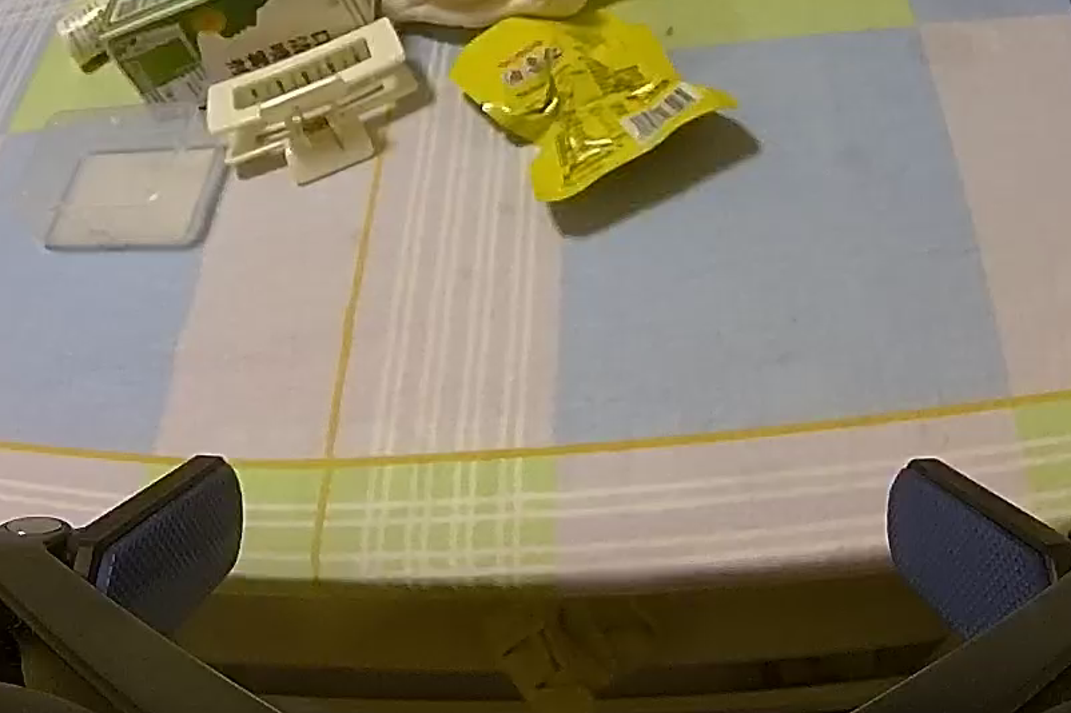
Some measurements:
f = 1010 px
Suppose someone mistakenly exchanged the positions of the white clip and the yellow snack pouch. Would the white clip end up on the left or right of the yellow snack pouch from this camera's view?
right
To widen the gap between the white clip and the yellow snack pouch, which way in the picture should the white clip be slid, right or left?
left
